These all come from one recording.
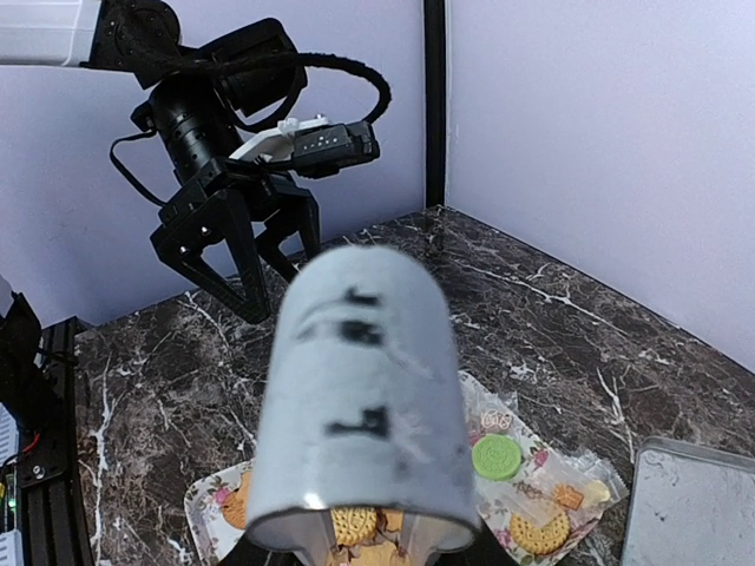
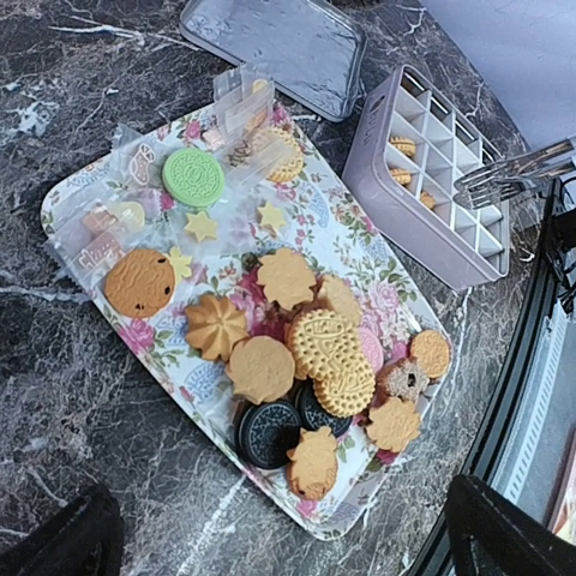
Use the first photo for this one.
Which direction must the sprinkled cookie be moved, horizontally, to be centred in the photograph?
left
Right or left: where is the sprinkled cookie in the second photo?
left
